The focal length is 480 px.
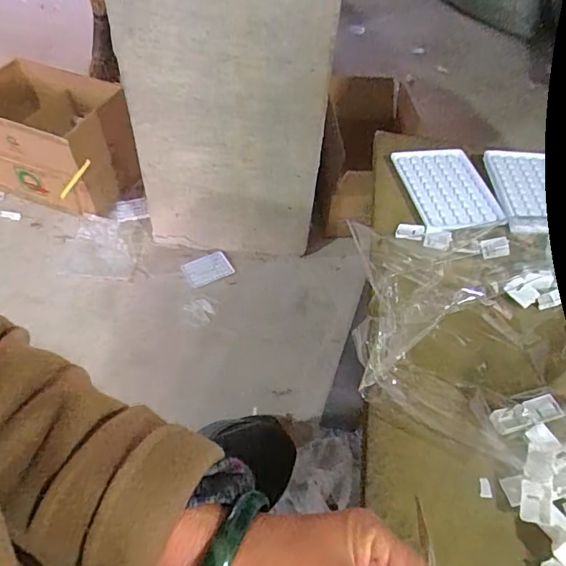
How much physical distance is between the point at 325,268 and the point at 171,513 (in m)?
1.165

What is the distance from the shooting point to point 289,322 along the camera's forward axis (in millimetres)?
1244

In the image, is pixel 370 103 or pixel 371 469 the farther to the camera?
pixel 370 103

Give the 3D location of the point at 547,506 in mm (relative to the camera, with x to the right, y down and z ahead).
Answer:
(180, 152, 325)

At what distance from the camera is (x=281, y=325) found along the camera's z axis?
1.241 meters

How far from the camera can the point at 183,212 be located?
1275 mm

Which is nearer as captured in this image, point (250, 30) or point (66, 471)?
point (66, 471)

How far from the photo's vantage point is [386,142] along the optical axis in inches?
22.77

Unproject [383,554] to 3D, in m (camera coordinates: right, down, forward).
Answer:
(0.050, 0.133, 0.235)

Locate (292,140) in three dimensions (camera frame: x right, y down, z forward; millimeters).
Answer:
(22, -320, 1071)

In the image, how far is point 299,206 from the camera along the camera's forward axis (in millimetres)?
1219

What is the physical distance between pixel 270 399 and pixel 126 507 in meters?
0.928

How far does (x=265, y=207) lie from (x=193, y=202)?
188 millimetres

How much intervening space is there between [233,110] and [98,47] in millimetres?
651

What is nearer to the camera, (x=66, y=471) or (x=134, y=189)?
(x=66, y=471)

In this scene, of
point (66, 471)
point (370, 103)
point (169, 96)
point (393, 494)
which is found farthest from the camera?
point (370, 103)

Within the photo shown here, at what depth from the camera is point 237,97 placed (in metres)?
0.980

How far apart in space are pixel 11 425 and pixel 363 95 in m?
1.366

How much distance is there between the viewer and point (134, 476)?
232 millimetres

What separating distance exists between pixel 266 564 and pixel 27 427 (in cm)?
14.2

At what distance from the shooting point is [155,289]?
4.273 feet

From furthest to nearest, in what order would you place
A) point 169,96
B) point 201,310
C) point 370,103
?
point 370,103, point 201,310, point 169,96

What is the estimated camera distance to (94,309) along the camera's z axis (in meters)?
1.282
